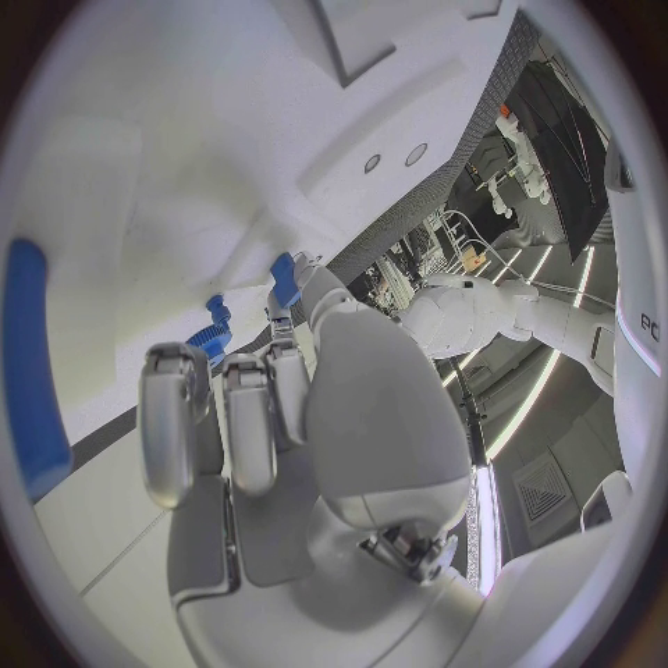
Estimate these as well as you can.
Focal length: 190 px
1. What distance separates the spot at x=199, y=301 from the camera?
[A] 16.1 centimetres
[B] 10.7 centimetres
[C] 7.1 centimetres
B
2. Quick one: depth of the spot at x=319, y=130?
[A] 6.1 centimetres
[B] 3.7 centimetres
A
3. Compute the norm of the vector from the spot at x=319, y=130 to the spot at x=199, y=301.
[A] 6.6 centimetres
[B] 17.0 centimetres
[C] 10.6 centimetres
C
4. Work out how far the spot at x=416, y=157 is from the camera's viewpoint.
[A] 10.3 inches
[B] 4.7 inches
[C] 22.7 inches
B
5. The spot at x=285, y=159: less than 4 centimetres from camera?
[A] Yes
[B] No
B
